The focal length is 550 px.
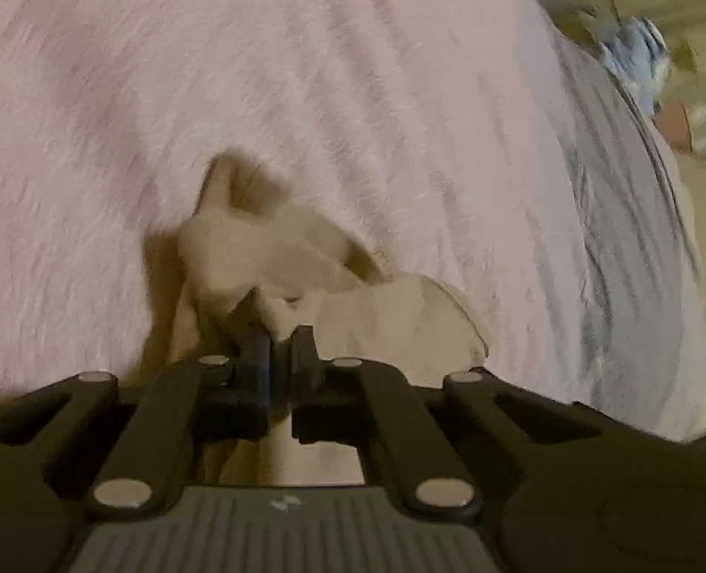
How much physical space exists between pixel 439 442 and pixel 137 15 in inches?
6.37

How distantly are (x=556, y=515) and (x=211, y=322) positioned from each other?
0.117 m

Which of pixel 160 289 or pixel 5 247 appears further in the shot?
pixel 160 289

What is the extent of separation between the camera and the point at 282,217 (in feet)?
0.611

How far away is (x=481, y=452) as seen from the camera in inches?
3.25

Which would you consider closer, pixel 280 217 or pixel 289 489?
pixel 289 489

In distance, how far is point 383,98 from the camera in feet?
0.921

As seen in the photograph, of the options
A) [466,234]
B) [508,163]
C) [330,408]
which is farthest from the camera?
[508,163]

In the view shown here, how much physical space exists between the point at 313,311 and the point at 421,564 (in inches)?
5.06

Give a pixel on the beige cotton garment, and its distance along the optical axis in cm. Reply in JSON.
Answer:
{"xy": [295, 278], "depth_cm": 18.3}

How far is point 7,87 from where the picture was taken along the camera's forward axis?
0.117 meters

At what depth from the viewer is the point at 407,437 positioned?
0.080 m

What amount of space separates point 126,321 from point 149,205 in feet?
0.120

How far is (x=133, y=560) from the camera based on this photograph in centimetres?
5.1

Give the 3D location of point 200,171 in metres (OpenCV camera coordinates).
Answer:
(-0.050, -0.038, 0.172)

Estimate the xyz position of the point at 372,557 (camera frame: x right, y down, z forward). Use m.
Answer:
(0.003, 0.031, 0.056)

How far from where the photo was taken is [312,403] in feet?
0.342

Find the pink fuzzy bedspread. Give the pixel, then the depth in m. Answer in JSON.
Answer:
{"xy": [0, 26], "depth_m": 0.115}

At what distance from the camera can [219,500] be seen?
0.064 m
